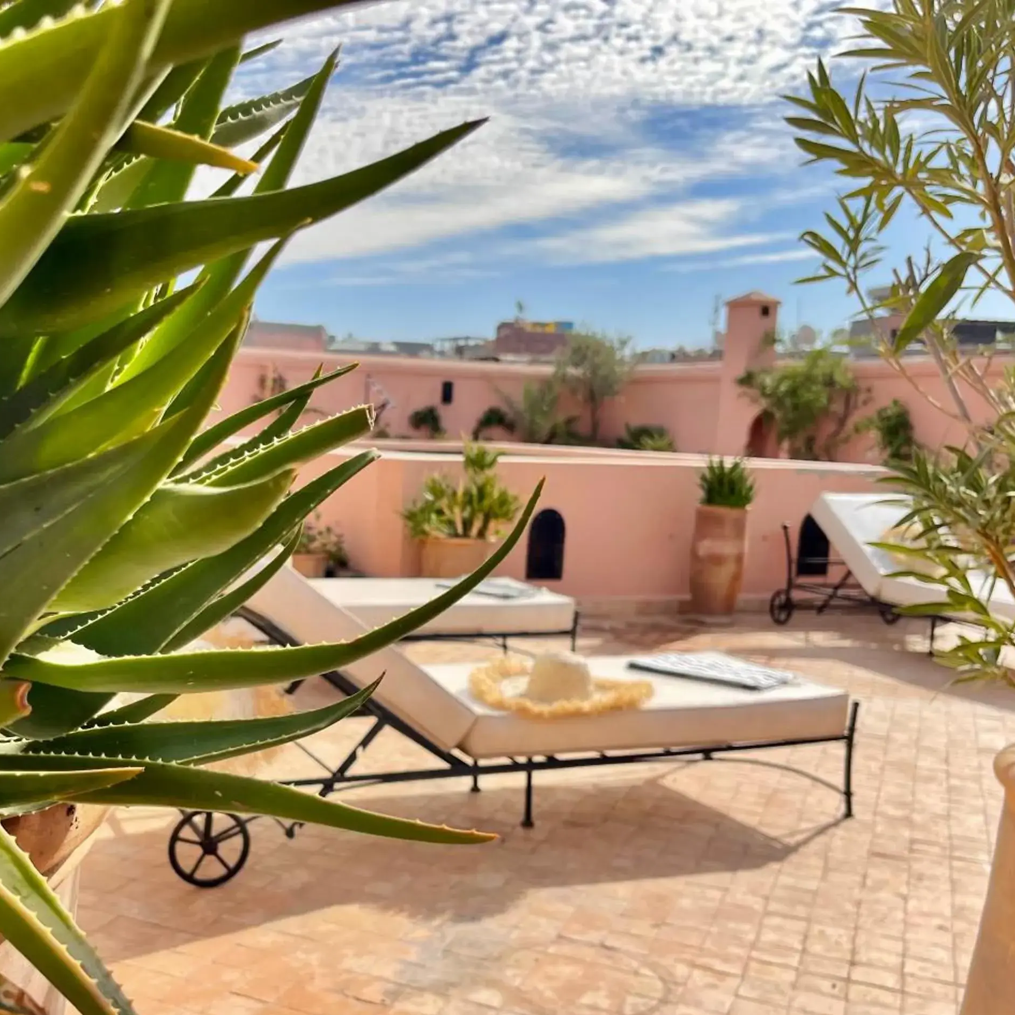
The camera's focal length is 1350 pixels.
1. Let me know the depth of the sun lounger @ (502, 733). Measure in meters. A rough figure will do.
The sun lounger @ (502, 733) sits about 3.78 meters away.
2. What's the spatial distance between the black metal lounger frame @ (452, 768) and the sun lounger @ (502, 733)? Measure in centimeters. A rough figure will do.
That's roughly 18 centimeters.
